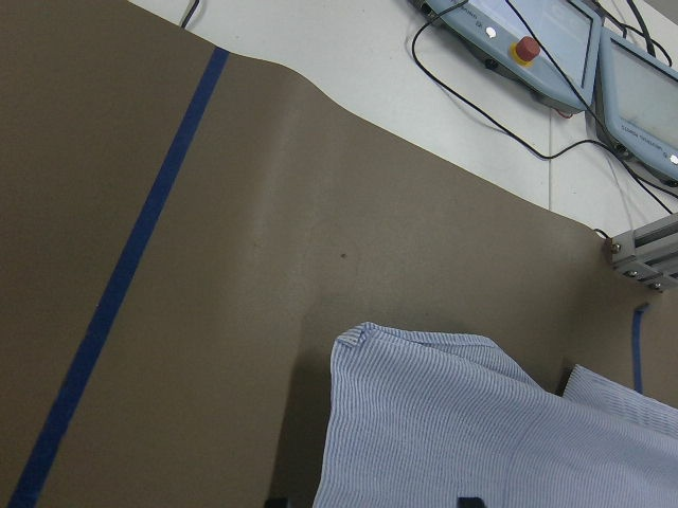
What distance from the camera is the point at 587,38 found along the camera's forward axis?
0.715m

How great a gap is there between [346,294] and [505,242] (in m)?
0.155

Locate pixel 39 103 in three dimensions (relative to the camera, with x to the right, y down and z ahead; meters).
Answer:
(-0.168, -0.086, 0.275)

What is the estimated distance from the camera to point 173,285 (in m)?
0.272

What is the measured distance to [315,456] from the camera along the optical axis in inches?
10.76

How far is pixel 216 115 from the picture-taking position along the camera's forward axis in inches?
12.63

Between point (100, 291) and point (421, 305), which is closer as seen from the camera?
point (100, 291)

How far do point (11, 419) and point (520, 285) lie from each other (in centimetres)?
33.8

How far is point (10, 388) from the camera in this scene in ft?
0.735

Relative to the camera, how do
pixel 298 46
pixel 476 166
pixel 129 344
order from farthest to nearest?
pixel 476 166 > pixel 298 46 > pixel 129 344

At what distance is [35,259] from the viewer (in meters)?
0.247

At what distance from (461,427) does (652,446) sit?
180 mm

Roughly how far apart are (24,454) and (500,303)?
30.8 cm

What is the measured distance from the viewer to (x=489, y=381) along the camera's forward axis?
316 mm

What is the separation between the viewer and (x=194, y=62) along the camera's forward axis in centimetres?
32.8

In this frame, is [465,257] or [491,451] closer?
[491,451]

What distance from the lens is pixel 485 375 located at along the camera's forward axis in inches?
12.41

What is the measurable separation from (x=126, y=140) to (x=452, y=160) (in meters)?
0.372

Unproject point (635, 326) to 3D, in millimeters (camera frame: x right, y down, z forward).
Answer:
(258, 61, 429)

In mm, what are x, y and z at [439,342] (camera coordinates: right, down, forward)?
(65, 56, 323)

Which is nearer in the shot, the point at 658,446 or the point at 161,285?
the point at 161,285

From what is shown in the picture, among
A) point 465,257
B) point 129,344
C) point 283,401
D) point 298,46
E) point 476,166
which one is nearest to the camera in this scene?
point 129,344

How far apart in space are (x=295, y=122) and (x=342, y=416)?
0.200 meters
